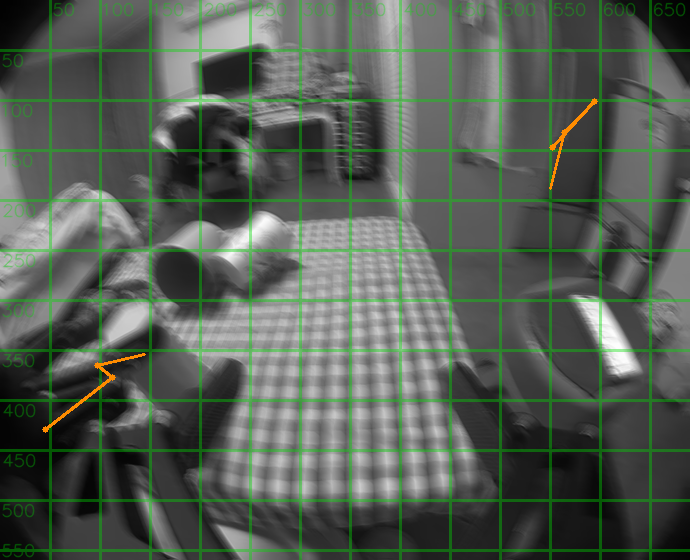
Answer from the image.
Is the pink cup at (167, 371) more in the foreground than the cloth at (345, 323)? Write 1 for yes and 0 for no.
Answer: 1
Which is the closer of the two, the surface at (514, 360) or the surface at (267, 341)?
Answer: The surface at (267, 341).
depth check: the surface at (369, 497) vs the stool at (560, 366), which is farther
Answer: The stool at (560, 366).
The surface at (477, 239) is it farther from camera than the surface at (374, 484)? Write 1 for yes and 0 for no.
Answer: 1
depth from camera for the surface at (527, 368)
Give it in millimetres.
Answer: 279mm.
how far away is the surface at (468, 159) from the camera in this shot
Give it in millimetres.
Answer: 943mm.
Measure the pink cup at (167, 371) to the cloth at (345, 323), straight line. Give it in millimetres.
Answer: 169mm.
